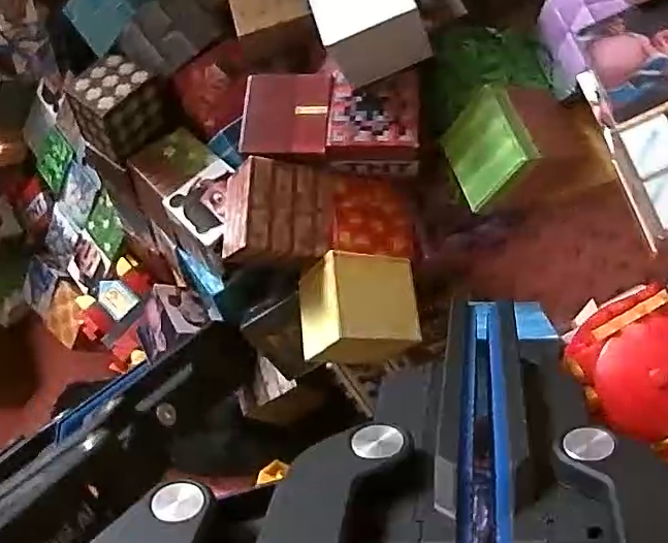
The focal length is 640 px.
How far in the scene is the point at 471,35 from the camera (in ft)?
0.452

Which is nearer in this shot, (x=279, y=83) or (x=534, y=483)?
(x=534, y=483)

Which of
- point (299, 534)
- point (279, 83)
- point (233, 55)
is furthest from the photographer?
point (233, 55)

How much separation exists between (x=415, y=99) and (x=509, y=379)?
2.81 inches

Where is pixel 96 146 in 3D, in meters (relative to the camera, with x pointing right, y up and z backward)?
(-0.070, 0.033, -0.175)

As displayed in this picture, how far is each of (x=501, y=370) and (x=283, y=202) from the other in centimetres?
6.4

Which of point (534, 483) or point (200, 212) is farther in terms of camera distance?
point (200, 212)

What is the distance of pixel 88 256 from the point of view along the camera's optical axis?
0.771 feet

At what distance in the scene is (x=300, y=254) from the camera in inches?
5.56

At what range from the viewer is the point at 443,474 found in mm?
82

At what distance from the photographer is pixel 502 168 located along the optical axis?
0.126 metres

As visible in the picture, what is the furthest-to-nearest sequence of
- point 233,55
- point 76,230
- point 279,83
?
point 76,230 → point 233,55 → point 279,83

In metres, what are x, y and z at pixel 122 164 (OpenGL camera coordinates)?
(-0.061, 0.028, -0.174)

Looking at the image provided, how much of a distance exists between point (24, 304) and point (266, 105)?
0.177 meters

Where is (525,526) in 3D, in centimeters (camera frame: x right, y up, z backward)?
(2.2, -3.3, -7.4)

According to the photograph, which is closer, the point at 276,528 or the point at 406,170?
the point at 276,528

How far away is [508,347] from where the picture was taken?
104 millimetres

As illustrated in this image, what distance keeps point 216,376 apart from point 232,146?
0.061 m

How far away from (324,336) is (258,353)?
0.048 m

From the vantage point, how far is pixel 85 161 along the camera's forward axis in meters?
0.231

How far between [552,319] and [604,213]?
0.100 feet

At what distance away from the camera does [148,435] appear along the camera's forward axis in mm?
141

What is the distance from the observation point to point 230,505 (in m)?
0.085
